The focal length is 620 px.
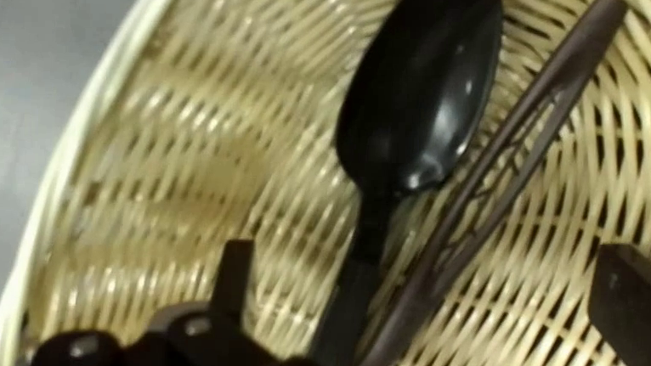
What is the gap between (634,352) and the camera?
0.459 ft

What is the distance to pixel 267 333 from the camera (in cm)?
19.8

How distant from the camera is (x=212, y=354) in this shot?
105mm

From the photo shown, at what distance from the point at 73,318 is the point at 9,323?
18mm

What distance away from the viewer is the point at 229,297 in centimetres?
12.6

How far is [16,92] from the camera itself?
979mm

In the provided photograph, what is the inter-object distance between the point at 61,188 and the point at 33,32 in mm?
938

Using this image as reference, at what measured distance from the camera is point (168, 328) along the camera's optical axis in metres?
0.112

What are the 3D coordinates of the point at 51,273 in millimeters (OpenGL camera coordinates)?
(-65, -21, -145)

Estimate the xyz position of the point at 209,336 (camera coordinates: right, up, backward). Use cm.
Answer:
(-2.1, -2.7, -11.0)

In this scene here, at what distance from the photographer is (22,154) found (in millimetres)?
998

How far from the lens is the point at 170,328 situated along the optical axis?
4.38 inches

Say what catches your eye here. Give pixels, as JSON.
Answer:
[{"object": "slim dark brown utensil", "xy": [489, 181]}, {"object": "black spoon", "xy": [420, 78]}]
